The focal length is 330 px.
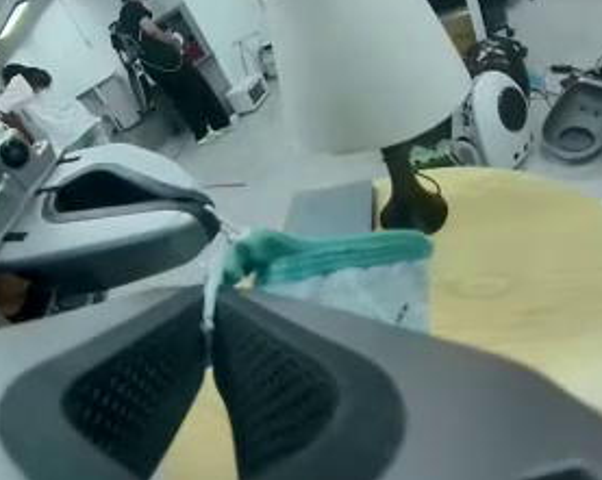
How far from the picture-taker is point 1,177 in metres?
0.134

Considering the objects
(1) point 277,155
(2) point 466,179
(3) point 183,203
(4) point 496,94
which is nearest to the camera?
(3) point 183,203

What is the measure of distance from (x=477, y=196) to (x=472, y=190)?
0.049ft

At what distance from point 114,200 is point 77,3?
15.642ft

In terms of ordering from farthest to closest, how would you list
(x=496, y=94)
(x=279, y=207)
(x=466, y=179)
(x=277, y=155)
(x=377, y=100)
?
(x=277, y=155)
(x=279, y=207)
(x=496, y=94)
(x=466, y=179)
(x=377, y=100)

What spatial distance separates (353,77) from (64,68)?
18.078 ft

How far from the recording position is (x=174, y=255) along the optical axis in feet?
0.444

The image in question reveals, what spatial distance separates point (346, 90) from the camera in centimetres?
28.3

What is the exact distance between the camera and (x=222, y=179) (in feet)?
8.229

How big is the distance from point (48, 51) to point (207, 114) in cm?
337.0

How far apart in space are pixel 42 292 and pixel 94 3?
4.510 m

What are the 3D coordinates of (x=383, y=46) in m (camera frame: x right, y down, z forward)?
(0.080, -0.161, 0.258)

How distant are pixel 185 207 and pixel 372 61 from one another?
0.728 feet

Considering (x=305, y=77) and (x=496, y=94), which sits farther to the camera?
(x=496, y=94)

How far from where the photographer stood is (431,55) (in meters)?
0.272

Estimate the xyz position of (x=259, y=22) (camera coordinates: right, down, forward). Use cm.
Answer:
(-42.7, -280.9, 366.0)

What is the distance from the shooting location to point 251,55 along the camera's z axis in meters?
3.449

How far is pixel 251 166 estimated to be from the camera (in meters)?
2.495

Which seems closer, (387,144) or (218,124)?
(387,144)

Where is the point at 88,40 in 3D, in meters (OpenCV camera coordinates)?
(-2.833, -2.584, 3.210)

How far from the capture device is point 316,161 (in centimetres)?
224.6

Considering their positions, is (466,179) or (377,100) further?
(466,179)

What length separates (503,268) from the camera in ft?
1.325
